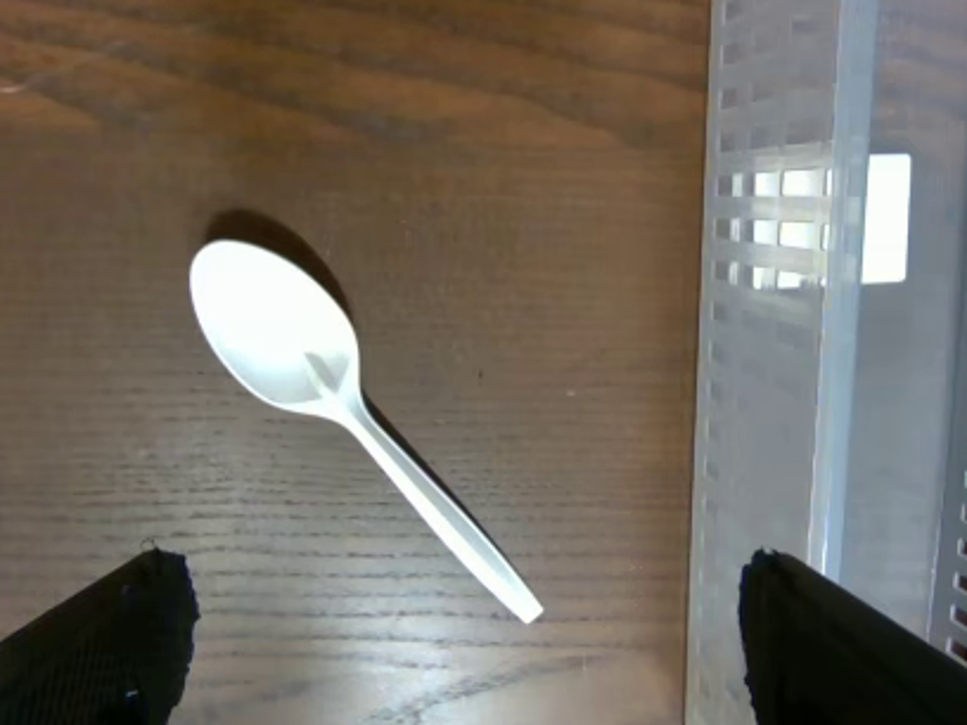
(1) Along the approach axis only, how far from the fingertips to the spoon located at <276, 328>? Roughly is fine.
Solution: 0.14 m
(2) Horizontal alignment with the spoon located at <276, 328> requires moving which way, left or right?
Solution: left
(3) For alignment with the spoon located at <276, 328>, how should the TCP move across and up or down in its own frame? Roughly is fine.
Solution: left by 0.06 m and down by 0.03 m
